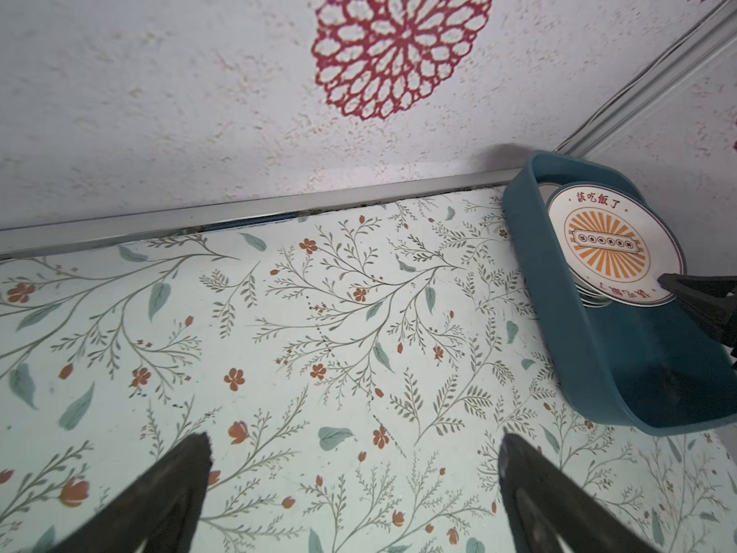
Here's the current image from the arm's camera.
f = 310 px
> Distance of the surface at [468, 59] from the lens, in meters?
Around 0.325m.
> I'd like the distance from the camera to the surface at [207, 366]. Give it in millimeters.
I'd estimate 257mm.
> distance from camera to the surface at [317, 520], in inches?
9.6in.
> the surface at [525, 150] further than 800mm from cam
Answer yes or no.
No
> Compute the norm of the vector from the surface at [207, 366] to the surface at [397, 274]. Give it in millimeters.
~216mm
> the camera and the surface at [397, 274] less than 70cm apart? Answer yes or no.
Yes
